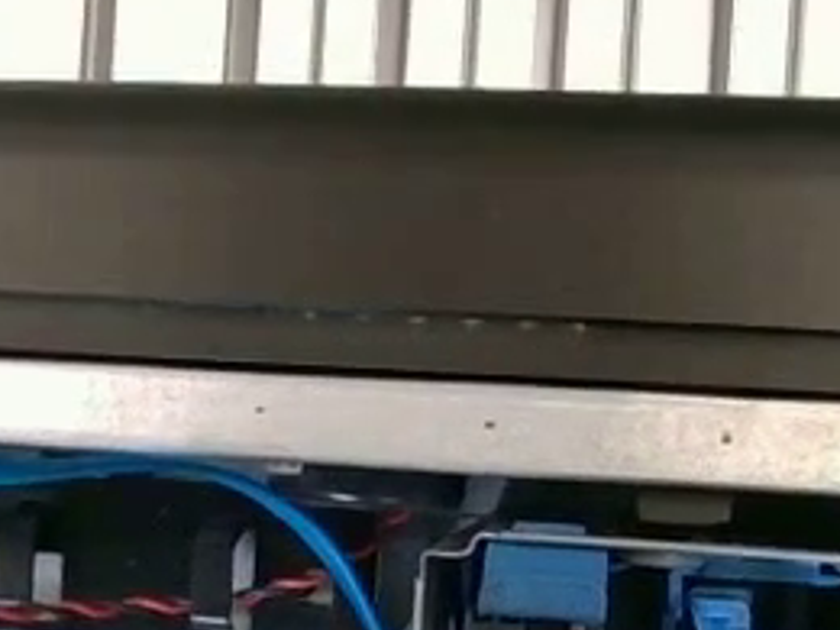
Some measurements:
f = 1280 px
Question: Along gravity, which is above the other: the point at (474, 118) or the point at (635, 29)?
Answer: The point at (474, 118).

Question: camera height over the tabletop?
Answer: 32.9cm.

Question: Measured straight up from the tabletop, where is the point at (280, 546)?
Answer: 10.9cm.

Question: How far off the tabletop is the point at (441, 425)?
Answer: 17.6cm.

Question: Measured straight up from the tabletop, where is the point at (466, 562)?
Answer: 15.7cm.

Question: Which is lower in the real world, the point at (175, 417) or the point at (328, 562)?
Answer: The point at (328, 562).

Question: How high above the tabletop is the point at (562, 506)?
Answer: 15.4cm.

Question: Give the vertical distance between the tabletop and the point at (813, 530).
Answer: 15.8cm.

